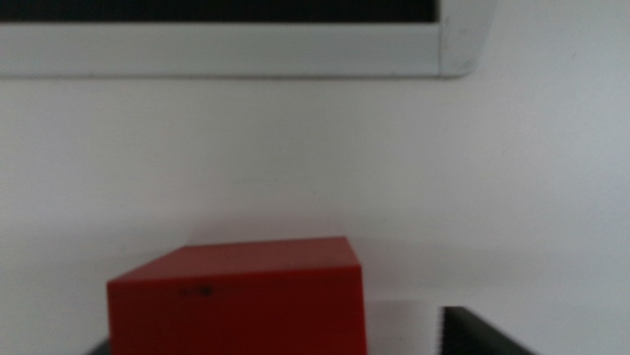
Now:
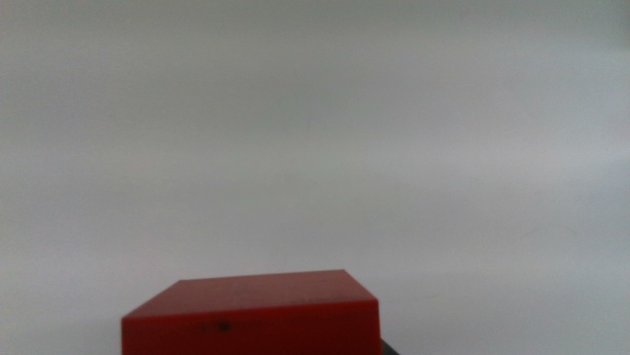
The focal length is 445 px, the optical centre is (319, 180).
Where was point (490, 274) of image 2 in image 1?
out of view
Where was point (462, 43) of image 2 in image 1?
out of view
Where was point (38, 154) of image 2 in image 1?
out of view
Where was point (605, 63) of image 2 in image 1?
out of view
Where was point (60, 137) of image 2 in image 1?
out of view
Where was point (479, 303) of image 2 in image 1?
out of view
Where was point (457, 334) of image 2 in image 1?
out of view
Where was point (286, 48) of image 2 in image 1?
out of view
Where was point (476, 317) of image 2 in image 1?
out of view
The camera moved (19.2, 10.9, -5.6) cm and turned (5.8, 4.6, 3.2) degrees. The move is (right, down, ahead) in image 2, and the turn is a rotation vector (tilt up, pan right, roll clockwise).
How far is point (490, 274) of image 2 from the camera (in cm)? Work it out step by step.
In image 1: out of view, so can't triangulate
Depth ≈ 19.2 cm
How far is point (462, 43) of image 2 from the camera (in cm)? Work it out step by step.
In image 1: out of view, so can't triangulate
Depth ≈ 19.3 cm
